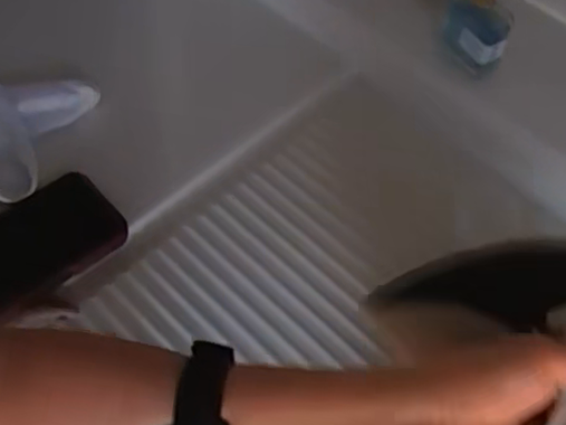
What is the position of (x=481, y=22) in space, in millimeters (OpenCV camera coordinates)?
(161, -153, 578)

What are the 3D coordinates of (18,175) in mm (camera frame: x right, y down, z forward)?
(-210, -30, 577)

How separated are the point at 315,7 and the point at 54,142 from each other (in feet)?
0.92

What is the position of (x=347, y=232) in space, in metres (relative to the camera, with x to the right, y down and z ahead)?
(0.052, 0.015, 0.580)

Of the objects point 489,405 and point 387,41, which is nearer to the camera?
point 489,405

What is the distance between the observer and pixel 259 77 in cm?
69.6

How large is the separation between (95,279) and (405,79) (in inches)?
12.38

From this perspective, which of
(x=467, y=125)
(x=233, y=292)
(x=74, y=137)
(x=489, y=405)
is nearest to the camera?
(x=489, y=405)

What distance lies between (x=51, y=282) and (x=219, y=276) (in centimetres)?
12.3

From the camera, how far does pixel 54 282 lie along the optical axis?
54.1 cm

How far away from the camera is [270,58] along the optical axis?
69.6 centimetres

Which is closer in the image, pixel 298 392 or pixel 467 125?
pixel 298 392

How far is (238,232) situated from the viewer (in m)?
0.57

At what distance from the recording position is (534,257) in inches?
20.04

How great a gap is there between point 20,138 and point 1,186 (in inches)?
1.63

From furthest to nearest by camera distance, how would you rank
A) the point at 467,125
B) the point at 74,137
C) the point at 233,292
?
1. the point at 74,137
2. the point at 467,125
3. the point at 233,292

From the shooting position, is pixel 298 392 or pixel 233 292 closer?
pixel 298 392

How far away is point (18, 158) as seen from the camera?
576 millimetres

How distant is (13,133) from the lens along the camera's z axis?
584mm

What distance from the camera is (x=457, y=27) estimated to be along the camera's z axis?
23.54 inches

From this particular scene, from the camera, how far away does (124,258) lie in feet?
1.81

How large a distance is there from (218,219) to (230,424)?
264mm

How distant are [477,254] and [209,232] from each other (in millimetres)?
203
